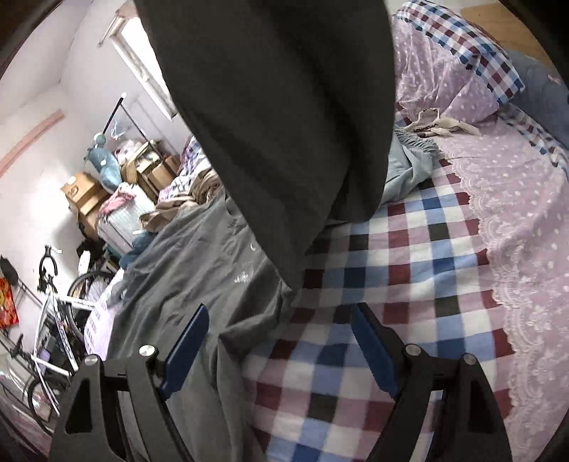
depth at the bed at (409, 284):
0.18 metres
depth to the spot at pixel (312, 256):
0.28 metres
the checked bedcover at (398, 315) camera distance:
0.17 metres
